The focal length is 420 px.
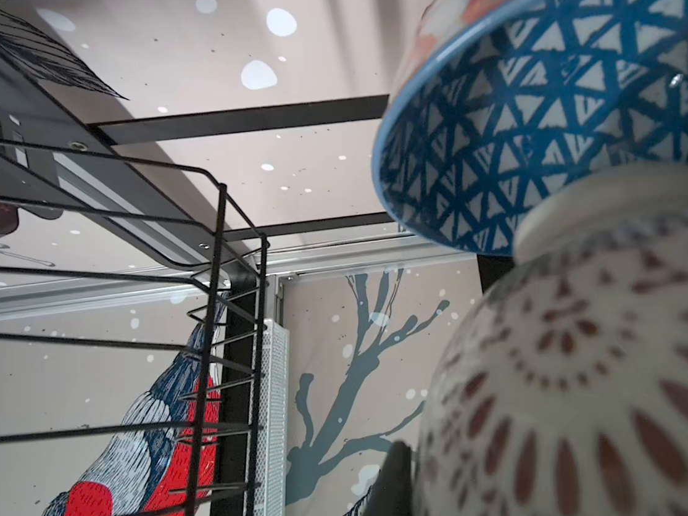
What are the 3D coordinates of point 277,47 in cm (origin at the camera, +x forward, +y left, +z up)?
(35.1, 5.1, 16.2)

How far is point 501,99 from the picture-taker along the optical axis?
135mm

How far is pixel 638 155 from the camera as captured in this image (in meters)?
0.13

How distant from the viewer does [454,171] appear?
0.14 meters

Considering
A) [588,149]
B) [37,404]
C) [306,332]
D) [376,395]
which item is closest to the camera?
[588,149]

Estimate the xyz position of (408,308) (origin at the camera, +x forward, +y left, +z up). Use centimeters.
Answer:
(66.3, -10.8, -7.4)

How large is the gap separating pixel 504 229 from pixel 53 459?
763 mm

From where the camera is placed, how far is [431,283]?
0.67m

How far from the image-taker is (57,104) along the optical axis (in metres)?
0.17

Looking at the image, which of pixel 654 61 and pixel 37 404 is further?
pixel 37 404

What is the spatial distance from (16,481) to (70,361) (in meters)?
0.15

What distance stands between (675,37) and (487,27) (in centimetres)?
9.0

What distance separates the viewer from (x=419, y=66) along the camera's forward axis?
75 mm

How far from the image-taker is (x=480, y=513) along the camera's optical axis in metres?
0.06

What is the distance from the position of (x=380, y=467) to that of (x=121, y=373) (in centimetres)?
41.0

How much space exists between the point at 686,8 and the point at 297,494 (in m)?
0.66

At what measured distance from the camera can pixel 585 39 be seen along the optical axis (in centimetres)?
11.5

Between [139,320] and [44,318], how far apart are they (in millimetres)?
149

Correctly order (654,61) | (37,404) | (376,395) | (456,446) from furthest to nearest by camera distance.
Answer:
(37,404) → (376,395) → (654,61) → (456,446)

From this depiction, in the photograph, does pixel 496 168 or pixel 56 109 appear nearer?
pixel 496 168

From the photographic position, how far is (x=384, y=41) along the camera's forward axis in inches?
13.23

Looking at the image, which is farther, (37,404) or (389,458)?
(37,404)

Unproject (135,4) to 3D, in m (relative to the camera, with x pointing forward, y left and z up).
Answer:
(0.326, 0.144, 0.170)
